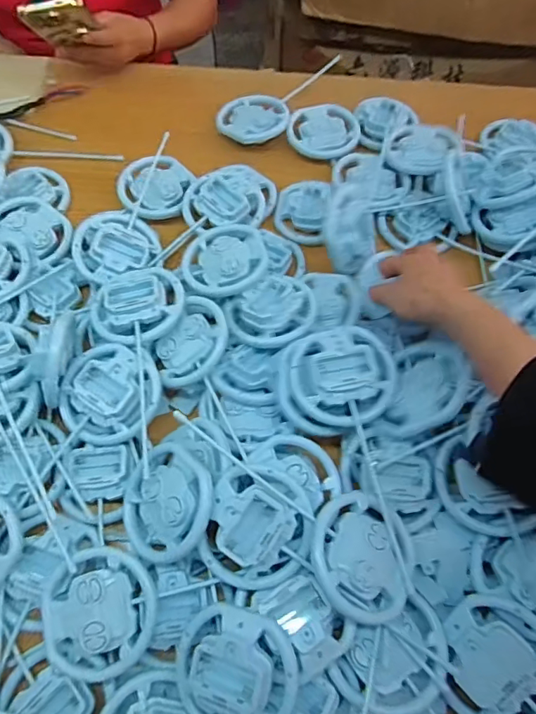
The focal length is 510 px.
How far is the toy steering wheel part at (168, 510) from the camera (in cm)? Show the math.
Endpoints: (168, 442), (168, 564)
Physical size ~ 11.0 cm
Size in the image = 564 - 442 = 122 px
Distance = focal length * physical size / size in the image = 510 * 11.0 / 122 = 46.0 cm
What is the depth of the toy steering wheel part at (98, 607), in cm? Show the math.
Endpoints: (98, 547), (98, 682)
Physical size ~ 11.9 cm
Size in the image = 682 - 547 = 135 px
Distance = focal length * physical size / size in the image = 510 * 11.9 / 135 = 45.0 cm
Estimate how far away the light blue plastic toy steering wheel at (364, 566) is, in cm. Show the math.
Endpoints: (339, 496), (379, 626)
Physical size ~ 11.8 cm
Size in the image = sqrt((379 - 339)**2 + (626 - 496)**2) = 136 px
Distance = focal length * physical size / size in the image = 510 * 11.8 / 136 = 44.2 cm
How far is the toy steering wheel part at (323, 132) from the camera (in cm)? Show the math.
Endpoints: (286, 132), (360, 132)
Physical size ~ 10.6 cm
Size in the image = 360 - 286 = 74 px
Distance = focal length * physical size / size in the image = 510 * 10.6 / 74 = 73.1 cm
